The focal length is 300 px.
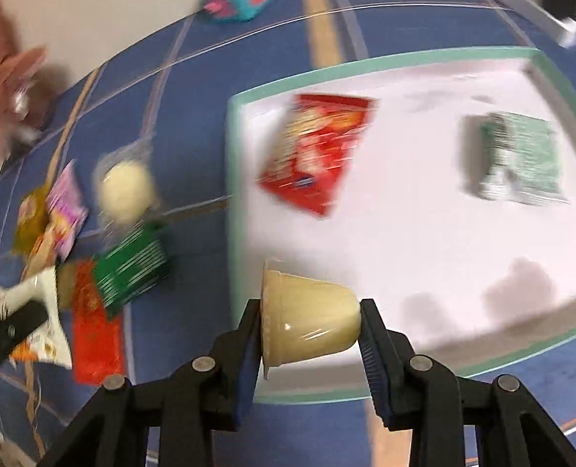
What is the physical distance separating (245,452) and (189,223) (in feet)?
0.593

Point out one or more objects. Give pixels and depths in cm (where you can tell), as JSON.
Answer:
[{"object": "red packet", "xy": [319, 154], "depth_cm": 17.9}, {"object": "white power strip", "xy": [535, 7]}, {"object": "white tray", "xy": [457, 237], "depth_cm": 17.2}, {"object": "pale yellow pudding cup", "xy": [309, 320], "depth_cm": 10.2}, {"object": "green-white packet", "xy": [520, 159], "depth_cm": 14.6}]

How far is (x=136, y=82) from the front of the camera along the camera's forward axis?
0.356m

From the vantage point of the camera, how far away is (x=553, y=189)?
13.5 centimetres

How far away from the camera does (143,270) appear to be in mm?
210

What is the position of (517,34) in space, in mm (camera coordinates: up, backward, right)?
(226, -206, 253)

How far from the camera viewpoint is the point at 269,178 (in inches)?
8.05

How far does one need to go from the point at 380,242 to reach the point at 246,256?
0.305 ft

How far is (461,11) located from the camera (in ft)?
0.776

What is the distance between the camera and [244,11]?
31.3cm

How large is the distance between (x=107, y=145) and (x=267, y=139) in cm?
23.1

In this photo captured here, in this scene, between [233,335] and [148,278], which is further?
[148,278]

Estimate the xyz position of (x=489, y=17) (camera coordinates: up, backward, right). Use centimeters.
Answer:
(25.6, -22.4, 23.1)

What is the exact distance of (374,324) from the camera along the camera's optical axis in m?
0.096

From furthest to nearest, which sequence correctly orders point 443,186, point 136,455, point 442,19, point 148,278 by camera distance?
1. point 442,19
2. point 148,278
3. point 443,186
4. point 136,455

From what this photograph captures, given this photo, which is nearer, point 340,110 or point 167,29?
point 340,110

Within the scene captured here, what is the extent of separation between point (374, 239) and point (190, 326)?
5.73 inches

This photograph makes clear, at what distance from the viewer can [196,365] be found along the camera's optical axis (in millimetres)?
76
